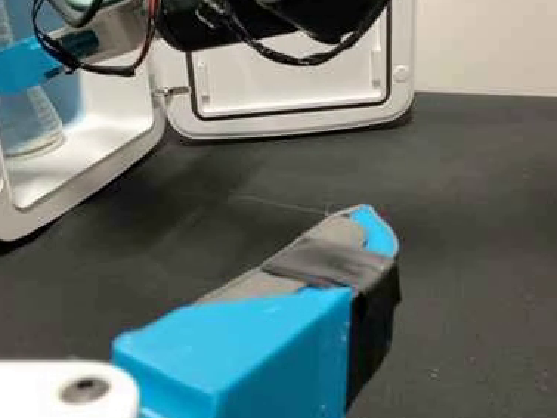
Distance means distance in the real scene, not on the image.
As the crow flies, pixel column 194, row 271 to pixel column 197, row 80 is 27.5 centimetres.
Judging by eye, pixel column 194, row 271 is 41.2 centimetres from the camera.
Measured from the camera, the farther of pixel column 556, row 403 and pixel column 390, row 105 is pixel column 390, row 105.
